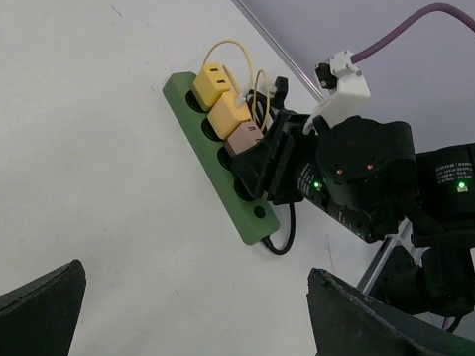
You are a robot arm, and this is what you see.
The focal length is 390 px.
the yellow adapter at (210, 82) distance from viewpoint: 48.0 centimeters
width of the yellow adapter at (210, 82): 5.0 centimeters
distance from camera to the green power strip at (255, 220): 48.9 centimeters
